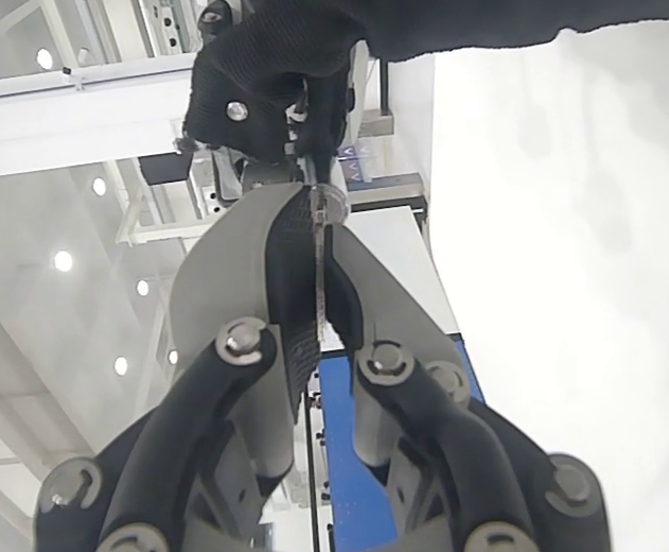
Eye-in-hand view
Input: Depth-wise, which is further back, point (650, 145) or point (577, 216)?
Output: point (577, 216)
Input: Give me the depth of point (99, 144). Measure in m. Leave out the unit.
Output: 4.54
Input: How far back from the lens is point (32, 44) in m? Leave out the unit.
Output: 4.77
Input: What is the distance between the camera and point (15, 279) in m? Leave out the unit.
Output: 5.19
